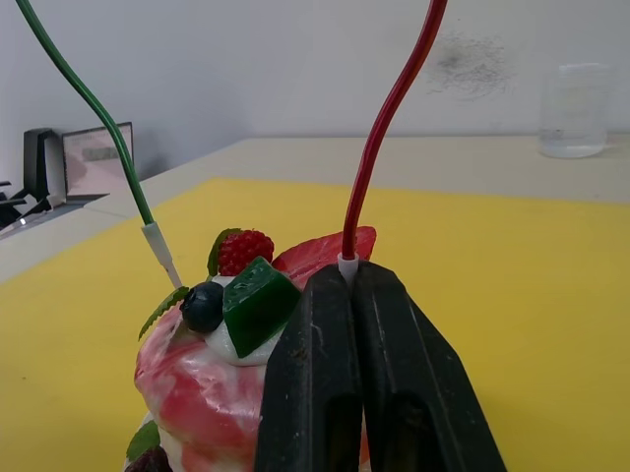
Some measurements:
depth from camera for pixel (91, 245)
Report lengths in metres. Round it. Approx. 0.41 metres
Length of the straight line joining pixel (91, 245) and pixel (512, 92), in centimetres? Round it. Approx. 57 centimetres
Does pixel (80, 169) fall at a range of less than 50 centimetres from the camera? No
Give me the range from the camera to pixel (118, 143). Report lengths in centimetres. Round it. Approx. 12 centimetres
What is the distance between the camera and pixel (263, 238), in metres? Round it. Approx. 0.13 metres
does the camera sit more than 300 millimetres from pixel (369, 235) No
